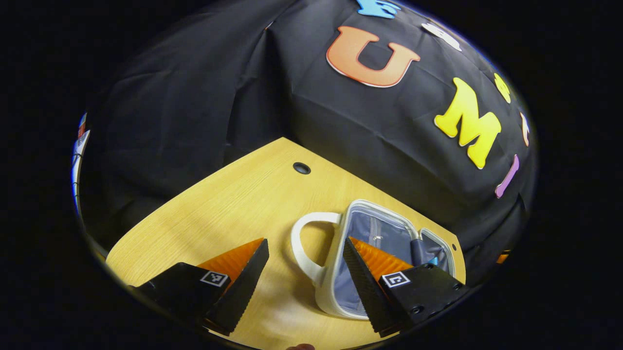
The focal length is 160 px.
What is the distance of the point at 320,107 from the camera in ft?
1.51

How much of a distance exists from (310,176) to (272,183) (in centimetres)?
12.4

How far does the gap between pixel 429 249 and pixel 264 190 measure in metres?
0.50

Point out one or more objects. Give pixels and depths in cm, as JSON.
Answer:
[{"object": "handle", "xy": [297, 242], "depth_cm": 19.1}]

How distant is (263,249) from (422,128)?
1.836 feet

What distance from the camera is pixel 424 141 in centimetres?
41.2

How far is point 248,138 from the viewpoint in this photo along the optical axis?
0.57 metres

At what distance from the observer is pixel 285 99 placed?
0.47 metres

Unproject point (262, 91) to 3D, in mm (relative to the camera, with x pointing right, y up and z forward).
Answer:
(-175, 354, 457)

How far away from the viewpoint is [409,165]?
0.47m

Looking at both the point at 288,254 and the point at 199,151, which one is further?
the point at 199,151

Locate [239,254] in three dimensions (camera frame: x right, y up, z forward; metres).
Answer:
(-0.057, -0.069, 0.101)

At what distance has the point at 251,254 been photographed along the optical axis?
10.4 centimetres

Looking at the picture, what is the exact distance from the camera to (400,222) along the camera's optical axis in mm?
311

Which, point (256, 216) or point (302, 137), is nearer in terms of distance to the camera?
point (256, 216)

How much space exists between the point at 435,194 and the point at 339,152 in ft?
1.48

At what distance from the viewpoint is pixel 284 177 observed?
36.7cm

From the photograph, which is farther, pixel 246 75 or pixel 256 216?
pixel 246 75
